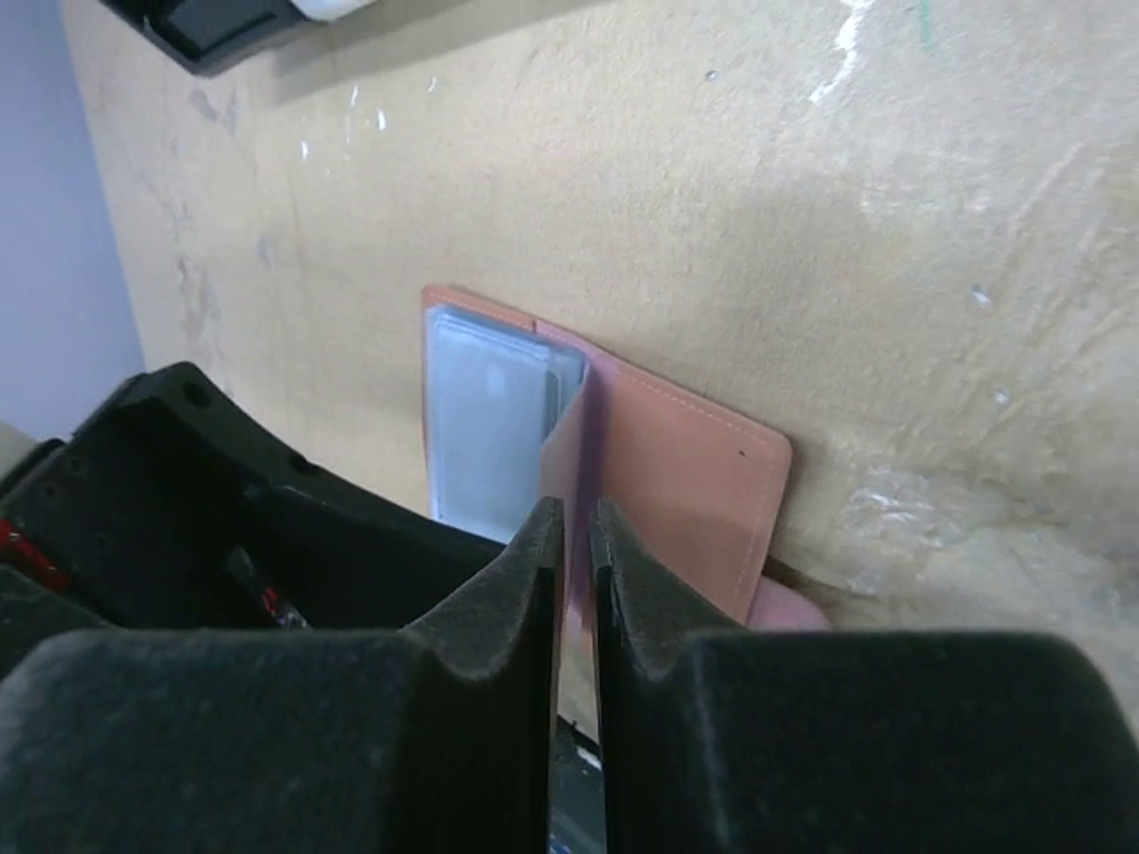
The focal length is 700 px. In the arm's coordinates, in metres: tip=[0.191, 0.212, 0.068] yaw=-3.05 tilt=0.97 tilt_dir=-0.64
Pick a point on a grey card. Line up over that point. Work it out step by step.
Grey card: pixel (490, 418)
Spot straight below the gripper: (724, 454)
Gap right in the picture ~ -0.087 m
Gap up in the picture ~ -0.006 m, after correcting for the viewing angle (in raw pixels, the point is above the landing spot)
Picture right, in the arm's axes = (cos(yaw), sin(yaw)) = (cos(-3.05), sin(-3.05)) = (-0.996, -0.091)
Picture up, in the arm's axes = (-sin(yaw), cos(yaw)) = (0.091, -0.996)
Move = gap right * picture right + gap up * picture up = -0.087 * (-0.996, -0.091) + (-0.006) * (0.091, -0.996) = (0.086, 0.014) m
Target = tip + move = (0.191, 0.212) + (0.086, 0.014) = (0.277, 0.226) m
Length of the move = sqrt(0.086**2 + 0.014**2) = 0.087 m
Lined up before moving (within 0.02 m)? 0.087 >= 0.02, so no
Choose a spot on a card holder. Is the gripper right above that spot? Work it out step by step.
Card holder: pixel (686, 481)
Spot straight below the gripper: (724, 454)
Gap right in the picture ~ -0.012 m
Gap up in the picture ~ -0.011 m
Picture right, in the arm's axes = (cos(yaw), sin(yaw)) = (cos(-3.05), sin(-3.05)) = (-0.996, -0.091)
Picture up, in the arm's axes = (-sin(yaw), cos(yaw)) = (0.091, -0.996)
Move = gap right * picture right + gap up * picture up = -0.012 * (-0.996, -0.091) + (-0.011) * (0.091, -0.996) = (0.011, 0.012) m
Target = tip + move = (0.191, 0.212) + (0.011, 0.012) = (0.202, 0.224) m
Length of the move = sqrt(0.011**2 + 0.012**2) = 0.016 m
Lined up (within 0.02 m)? 0.016 < 0.02, so yes
